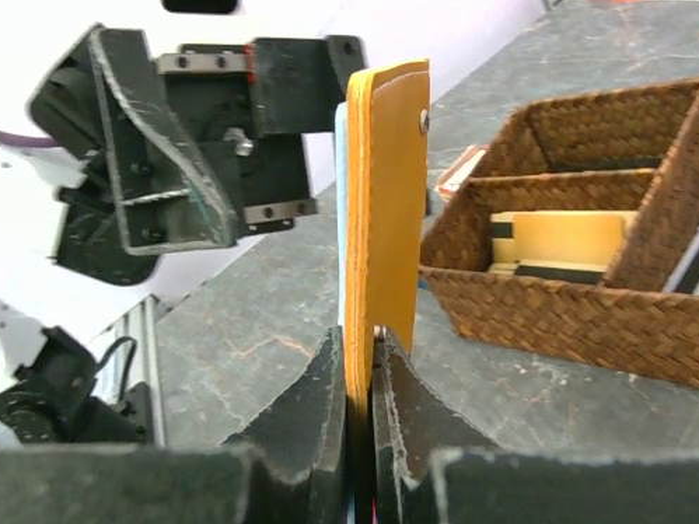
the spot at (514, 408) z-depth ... 388 mm.
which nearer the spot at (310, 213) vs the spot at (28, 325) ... The spot at (310, 213).
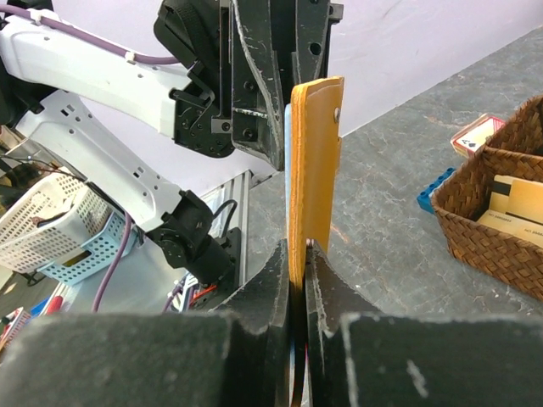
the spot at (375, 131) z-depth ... 670 mm.
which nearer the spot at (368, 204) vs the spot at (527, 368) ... The spot at (527, 368).
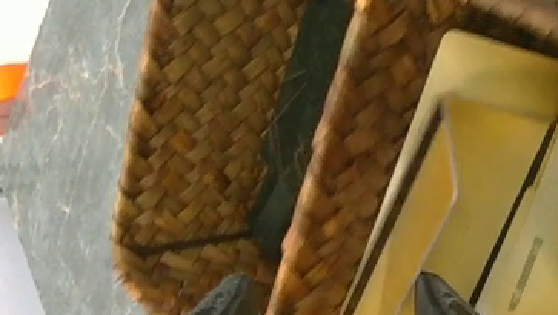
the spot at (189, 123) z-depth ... 263 mm.
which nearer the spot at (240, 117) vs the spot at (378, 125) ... The spot at (378, 125).
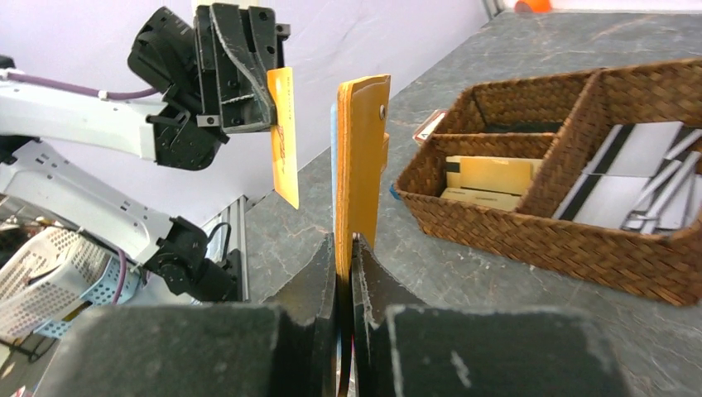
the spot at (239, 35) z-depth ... 277 mm.
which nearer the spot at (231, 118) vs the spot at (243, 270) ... The spot at (231, 118).
